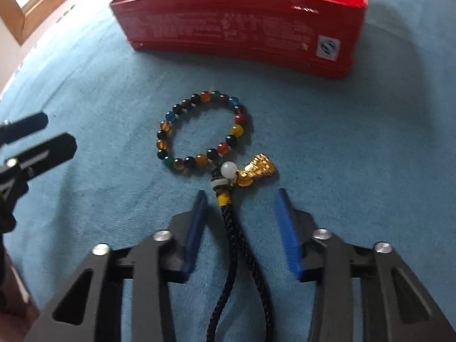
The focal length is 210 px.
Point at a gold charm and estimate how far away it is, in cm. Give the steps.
Position in the image: (261, 166)
Endpoints: (237, 177), (271, 161)
Size in pixels = sqrt((271 - 237)^2 + (177 - 161)^2) = 38 px
Real size: about 2.3 cm
Distance from the camera = focal length * real size / size in pixels = 210 * 2.3 / 38 = 12.7 cm
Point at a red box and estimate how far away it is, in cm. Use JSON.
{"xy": [282, 4], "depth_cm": 11.7}
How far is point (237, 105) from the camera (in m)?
0.153
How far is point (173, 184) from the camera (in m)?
0.137
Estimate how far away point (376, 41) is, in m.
0.177
